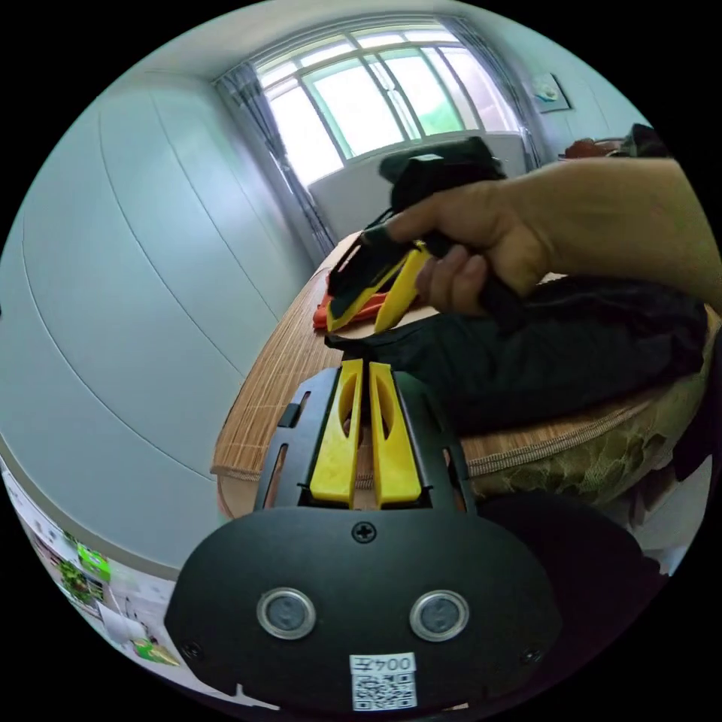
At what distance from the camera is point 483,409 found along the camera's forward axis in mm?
195

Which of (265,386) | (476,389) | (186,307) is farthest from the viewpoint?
(186,307)

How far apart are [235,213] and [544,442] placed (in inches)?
76.99

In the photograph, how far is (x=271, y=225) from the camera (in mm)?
1598

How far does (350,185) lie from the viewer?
66.38 inches

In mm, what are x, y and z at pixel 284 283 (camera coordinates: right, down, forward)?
(-688, -732, 1689)

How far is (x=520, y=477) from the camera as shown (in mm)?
147

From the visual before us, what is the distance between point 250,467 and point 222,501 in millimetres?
135

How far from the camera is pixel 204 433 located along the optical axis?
809 mm

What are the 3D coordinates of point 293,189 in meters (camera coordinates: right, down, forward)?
(-0.720, -1.830, 1.651)

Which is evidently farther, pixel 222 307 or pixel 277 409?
pixel 222 307

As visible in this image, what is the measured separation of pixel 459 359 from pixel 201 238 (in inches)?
58.15

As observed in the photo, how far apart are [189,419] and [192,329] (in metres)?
0.442

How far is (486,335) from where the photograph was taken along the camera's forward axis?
263 millimetres

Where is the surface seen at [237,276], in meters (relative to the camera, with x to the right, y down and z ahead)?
(-0.833, -0.598, 1.177)

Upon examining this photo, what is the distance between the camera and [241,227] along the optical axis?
4.022ft

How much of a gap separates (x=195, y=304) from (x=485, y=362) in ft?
4.106

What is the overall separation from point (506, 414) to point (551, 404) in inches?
2.08

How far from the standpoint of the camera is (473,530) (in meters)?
0.043

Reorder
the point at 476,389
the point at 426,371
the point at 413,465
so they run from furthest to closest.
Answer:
the point at 426,371 > the point at 476,389 > the point at 413,465

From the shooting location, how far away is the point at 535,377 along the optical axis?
0.190 metres

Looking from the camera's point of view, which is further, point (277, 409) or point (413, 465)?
point (277, 409)

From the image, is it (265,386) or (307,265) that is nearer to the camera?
(265,386)
